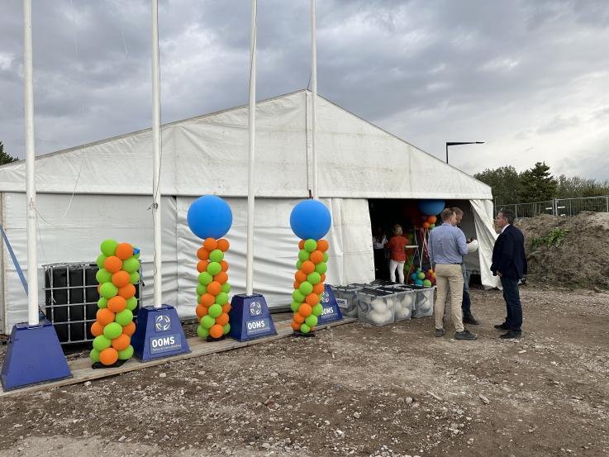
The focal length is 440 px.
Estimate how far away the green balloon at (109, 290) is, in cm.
447.7
